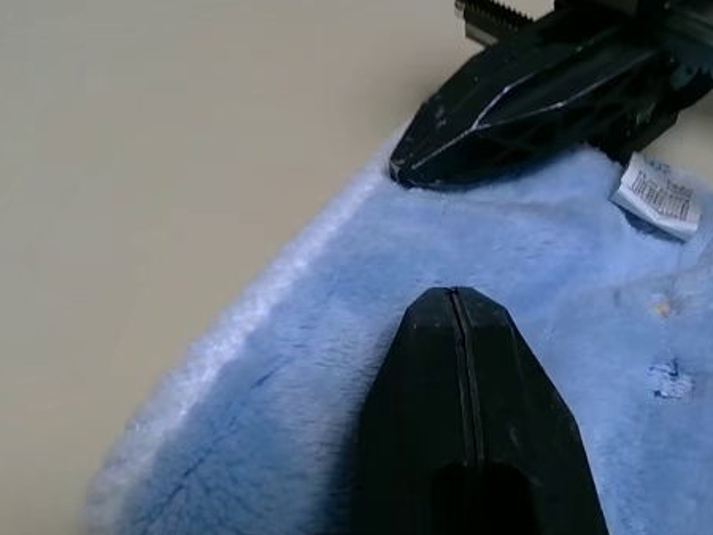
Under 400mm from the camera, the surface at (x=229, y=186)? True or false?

true

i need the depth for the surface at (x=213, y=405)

112mm

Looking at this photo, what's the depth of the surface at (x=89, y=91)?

228mm

